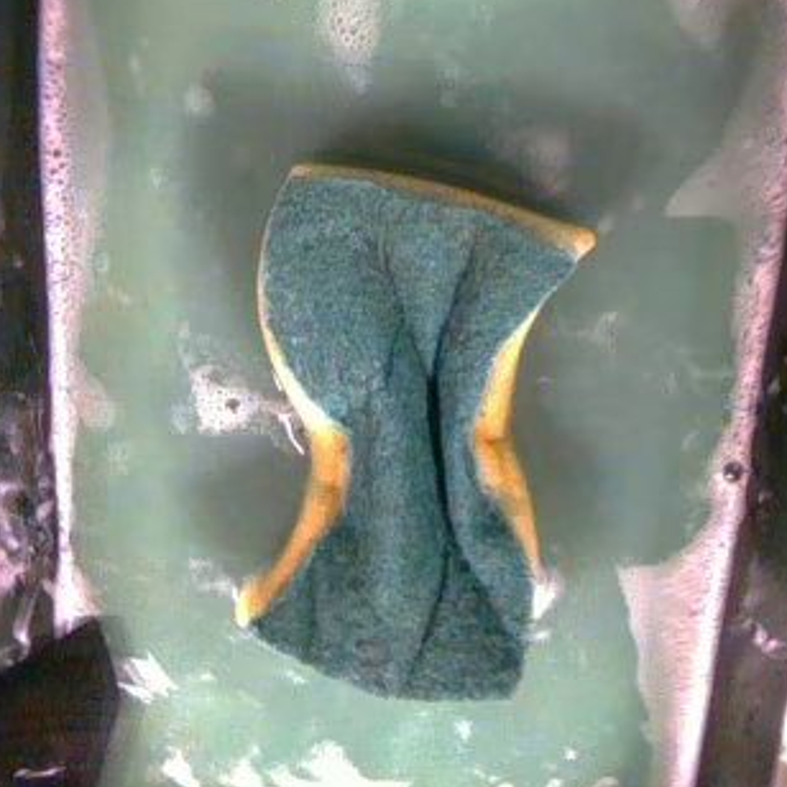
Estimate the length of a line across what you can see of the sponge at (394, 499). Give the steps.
Physical span ≈ 11.8 cm
Opposite edges: (370, 691), (434, 182)
Apparent span = √((434 - 370)² + (691 - 182)²) = 513 px
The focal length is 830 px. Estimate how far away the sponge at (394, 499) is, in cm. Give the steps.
Depth = focal length · physical span / apparent span = 830 · 11.8 / 513 = 19.1 cm
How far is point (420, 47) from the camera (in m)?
0.19
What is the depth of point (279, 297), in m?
0.18
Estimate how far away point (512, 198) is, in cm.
19.7
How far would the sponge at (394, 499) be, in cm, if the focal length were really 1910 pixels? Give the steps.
Depth = focal length · physical span / apparent span = 1910 · 11.8 / 513 = 43.9 cm
